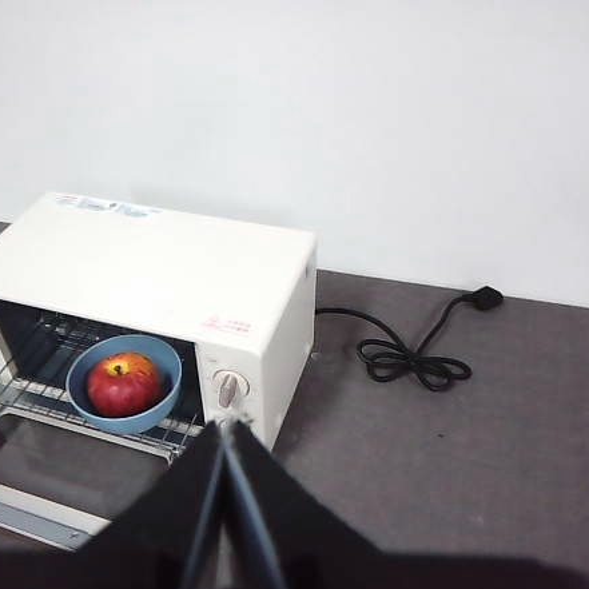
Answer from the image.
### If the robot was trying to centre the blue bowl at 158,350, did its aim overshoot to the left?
No.

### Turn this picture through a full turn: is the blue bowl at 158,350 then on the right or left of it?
Left.

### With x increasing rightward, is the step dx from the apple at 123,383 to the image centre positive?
Yes.

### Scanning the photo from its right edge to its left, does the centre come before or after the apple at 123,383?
Before.

